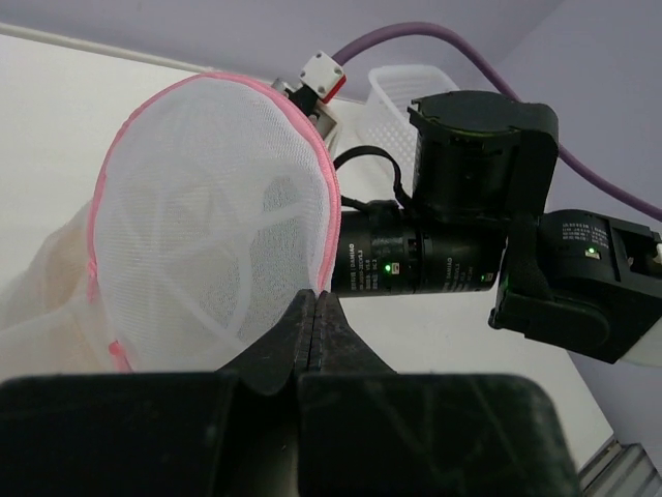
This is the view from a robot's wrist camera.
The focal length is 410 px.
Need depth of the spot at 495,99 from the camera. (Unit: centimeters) 21.0
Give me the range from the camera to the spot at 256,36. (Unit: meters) 0.581
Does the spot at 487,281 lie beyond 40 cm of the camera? no
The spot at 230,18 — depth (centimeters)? 54.1
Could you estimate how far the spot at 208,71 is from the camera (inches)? 23.7
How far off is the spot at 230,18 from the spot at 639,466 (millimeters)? 930
